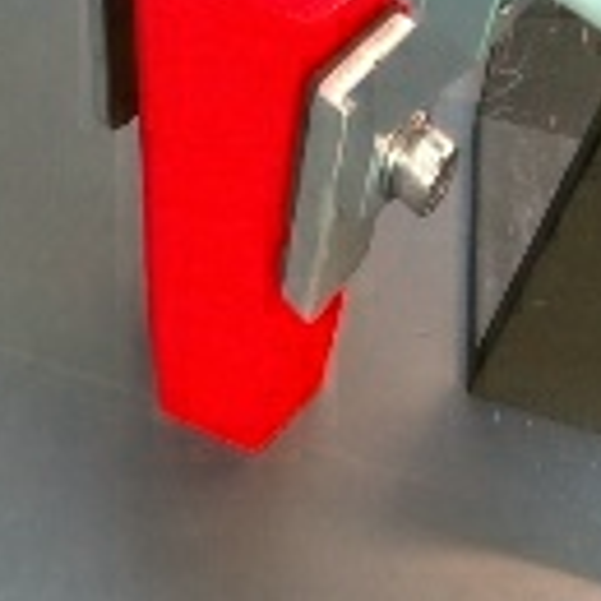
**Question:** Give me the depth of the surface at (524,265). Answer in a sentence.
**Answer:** The surface at (524,265) is at a depth of 0.179 meters.

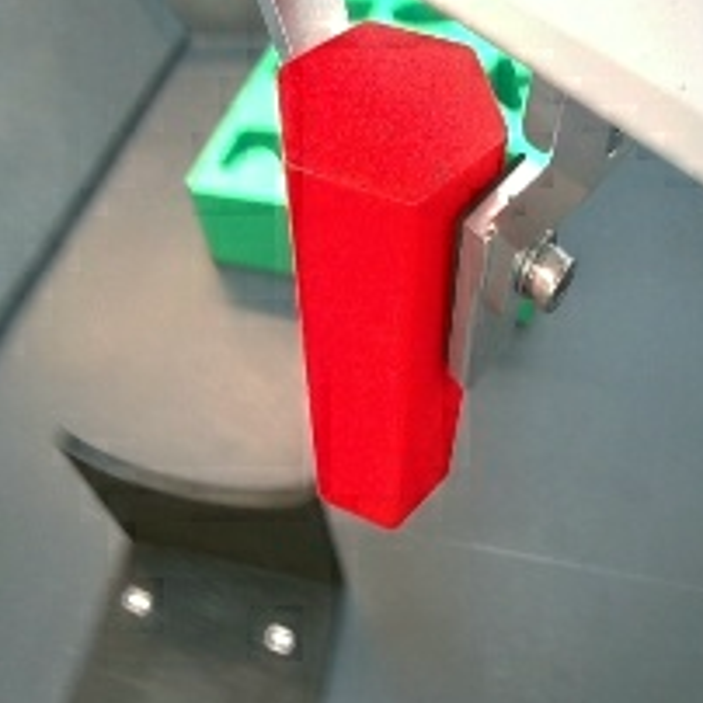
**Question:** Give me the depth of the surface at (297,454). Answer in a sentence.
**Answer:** The surface at (297,454) is at a depth of 0.312 meters.

